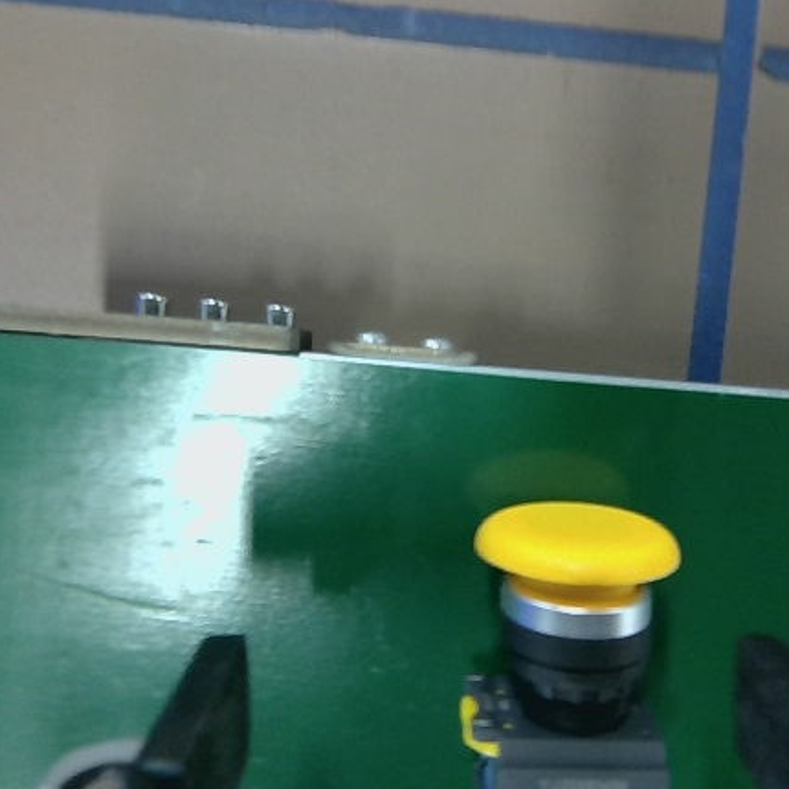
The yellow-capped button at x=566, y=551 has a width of 2.2 centimetres.
